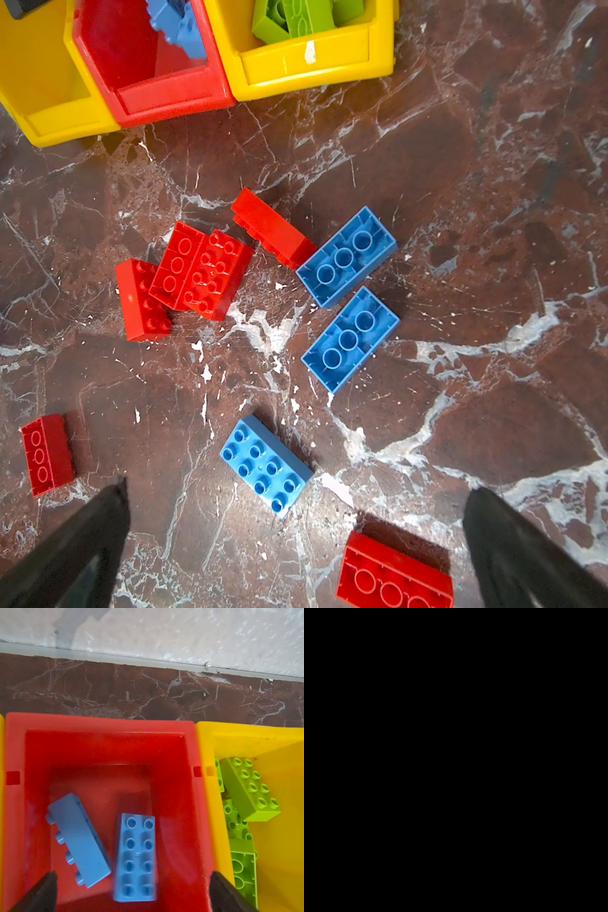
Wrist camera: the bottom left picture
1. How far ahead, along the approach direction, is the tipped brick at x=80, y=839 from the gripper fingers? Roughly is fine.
4 centimeters
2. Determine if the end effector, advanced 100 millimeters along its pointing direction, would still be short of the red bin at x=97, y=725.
Nope
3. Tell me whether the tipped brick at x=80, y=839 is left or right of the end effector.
Left
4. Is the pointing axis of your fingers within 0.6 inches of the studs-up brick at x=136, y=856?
Nope
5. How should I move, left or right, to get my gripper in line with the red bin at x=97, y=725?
Left
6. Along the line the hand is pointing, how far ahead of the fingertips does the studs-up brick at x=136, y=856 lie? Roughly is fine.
5 centimeters
